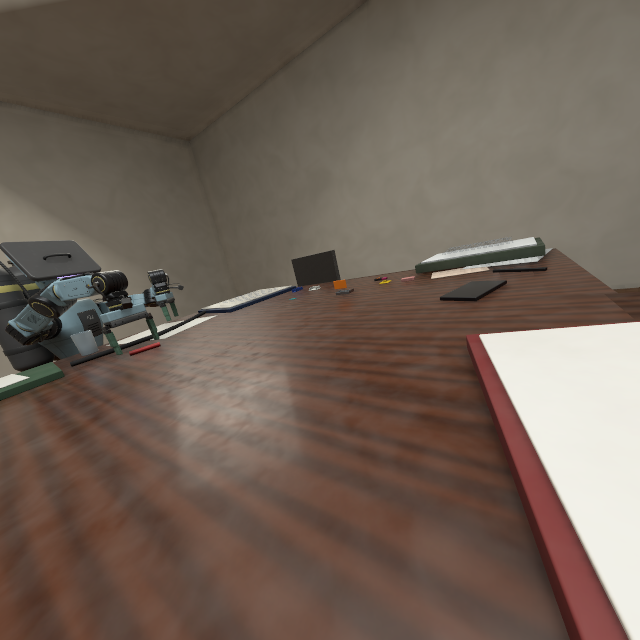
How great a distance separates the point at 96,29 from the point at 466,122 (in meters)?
3.504

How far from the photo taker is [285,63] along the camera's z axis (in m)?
3.336

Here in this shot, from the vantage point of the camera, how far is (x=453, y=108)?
264.7cm

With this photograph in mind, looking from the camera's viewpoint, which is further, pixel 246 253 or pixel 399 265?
pixel 246 253

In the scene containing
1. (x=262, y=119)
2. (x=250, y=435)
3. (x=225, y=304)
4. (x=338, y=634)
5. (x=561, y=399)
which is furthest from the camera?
(x=262, y=119)

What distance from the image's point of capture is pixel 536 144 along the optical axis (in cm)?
242.6

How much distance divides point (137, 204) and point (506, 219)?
480.6 cm

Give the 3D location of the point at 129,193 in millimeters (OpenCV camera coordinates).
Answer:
(-2759, -1832, 3860)

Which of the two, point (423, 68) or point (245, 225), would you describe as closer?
point (423, 68)

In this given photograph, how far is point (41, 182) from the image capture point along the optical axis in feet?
10.240

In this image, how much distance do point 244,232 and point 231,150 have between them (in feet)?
4.073

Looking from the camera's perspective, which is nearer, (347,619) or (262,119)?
(347,619)

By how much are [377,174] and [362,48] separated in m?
1.246

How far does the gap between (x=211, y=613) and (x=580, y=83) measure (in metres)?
3.650

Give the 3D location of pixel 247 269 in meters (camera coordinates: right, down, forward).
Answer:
(-1.342, -0.935, 4.935)

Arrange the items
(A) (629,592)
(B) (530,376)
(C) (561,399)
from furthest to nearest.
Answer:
(B) (530,376)
(C) (561,399)
(A) (629,592)

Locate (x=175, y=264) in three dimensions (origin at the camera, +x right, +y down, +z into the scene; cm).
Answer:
(-236.2, -90.7, 435.8)

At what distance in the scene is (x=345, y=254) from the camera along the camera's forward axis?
3.789 m

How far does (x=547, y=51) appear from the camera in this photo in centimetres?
221.3

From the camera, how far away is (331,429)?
0.295 m

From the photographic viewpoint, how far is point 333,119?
327.4 cm

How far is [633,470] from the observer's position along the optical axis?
0.157 m

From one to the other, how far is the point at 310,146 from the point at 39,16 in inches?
100.68
